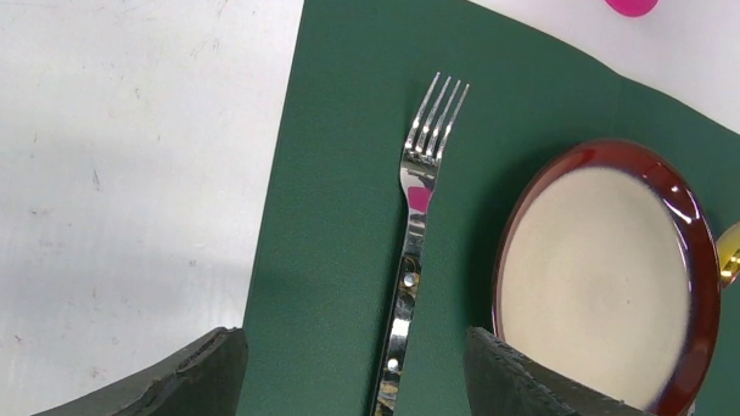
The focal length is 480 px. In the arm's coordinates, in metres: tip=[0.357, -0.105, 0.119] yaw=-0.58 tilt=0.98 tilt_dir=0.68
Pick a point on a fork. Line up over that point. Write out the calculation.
Fork: at (419, 166)
Spot straight below the gripper: (273, 323)
Offset right in the picture ≈ 0.079 m
Offset up in the picture ≈ 0.087 m
Picture right, in the arm's axes = (cos(yaw), sin(yaw)) = (cos(-0.58), sin(-0.58)) = (0.836, -0.548)
Picture up, in the arm's axes = (-sin(yaw), cos(yaw)) = (0.548, 0.836)
Move = offset right × picture right + offset up × picture up = 0.079 × (0.836, -0.548) + 0.087 × (0.548, 0.836) = (0.114, 0.029) m
Target = tip + move = (0.357, -0.105) + (0.114, 0.029) = (0.471, -0.076) m
Length of the move = √(0.114² + 0.029²) = 0.118 m
Lined up already (within 0.02 m)? 0.118 ≥ 0.02, so no
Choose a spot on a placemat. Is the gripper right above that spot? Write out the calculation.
Placemat: at (373, 44)
Spot straight below the gripper: (273, 323)
Offset right in the picture ≈ 0.052 m
Offset up in the picture ≈ 0.151 m
Picture right, in the arm's axes = (cos(yaw), sin(yaw)) = (cos(-0.58), sin(-0.58)) = (0.836, -0.548)
Picture up, in the arm's axes = (-sin(yaw), cos(yaw)) = (0.548, 0.836)
Move = offset right × picture right + offset up × picture up = 0.052 × (0.836, -0.548) + 0.151 × (0.548, 0.836) = (0.126, 0.098) m
Target = tip + move = (0.357, -0.105) + (0.126, 0.098) = (0.483, -0.007) m
Length of the move = √(0.126² + 0.098²) = 0.160 m
Lined up (within 0.02 m)? 0.160 ≥ 0.02, so no
